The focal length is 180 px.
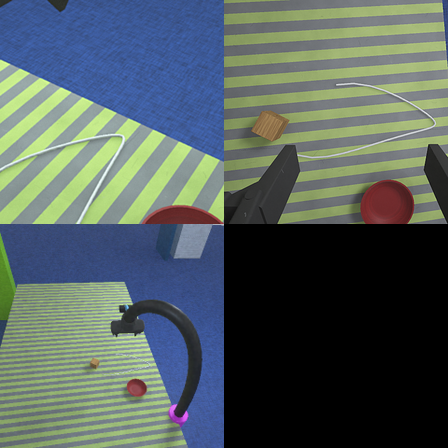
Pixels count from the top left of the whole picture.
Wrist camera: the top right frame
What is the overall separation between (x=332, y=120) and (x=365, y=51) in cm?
15.4

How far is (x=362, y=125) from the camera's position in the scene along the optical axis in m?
0.366

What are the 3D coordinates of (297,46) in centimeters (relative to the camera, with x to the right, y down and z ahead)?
(-7.2, -12.6, 37.1)

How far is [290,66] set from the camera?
372 mm

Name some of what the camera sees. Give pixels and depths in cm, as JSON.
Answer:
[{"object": "bowl", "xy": [387, 203], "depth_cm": 36.3}, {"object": "block", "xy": [270, 125], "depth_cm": 33.8}]

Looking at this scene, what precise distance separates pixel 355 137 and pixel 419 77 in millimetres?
180

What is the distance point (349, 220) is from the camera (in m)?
0.373

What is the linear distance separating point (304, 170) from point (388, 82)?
0.796 ft

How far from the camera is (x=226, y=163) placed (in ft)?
1.265

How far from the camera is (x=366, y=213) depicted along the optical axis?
0.356 metres

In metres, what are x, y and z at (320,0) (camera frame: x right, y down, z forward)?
(-0.028, -0.217, 0.365)

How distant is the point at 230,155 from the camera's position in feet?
1.262

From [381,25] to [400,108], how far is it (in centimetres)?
17.0

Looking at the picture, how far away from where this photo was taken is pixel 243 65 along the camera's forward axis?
378 mm

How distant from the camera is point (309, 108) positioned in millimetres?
372
